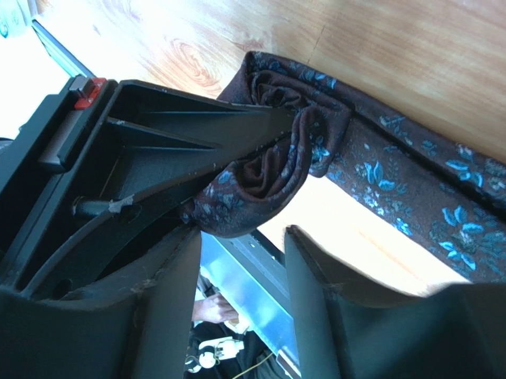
<question>Drawing a vertical line through the strip at pixel (424,186), how many of the loose coil at pixel (277,162) and the strip at pixel (424,186) lie strictly to its right in the picture: one or none?</question>
<answer>None</answer>
<question>Trimming a strip off just one side edge, which side, left or right, would you crop to cut out the loose coil at pixel (277,162) but keep the strip at pixel (424,186)?</question>
<answer>Left</answer>
